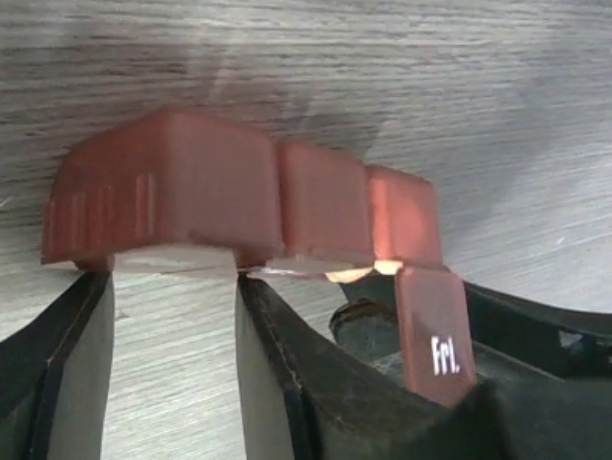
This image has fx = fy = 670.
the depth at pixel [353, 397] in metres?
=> 0.079
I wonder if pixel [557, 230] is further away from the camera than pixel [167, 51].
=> yes
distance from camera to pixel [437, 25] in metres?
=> 0.159
